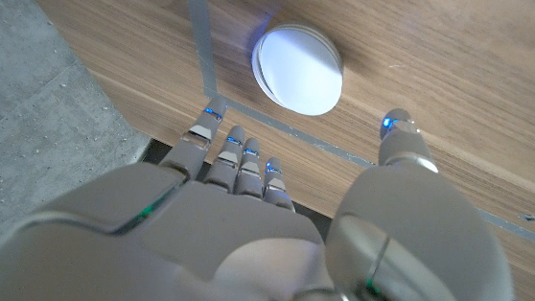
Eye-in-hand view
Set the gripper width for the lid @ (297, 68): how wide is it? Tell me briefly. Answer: The real width of the lid @ (297, 68) is roughly 0.083 m.
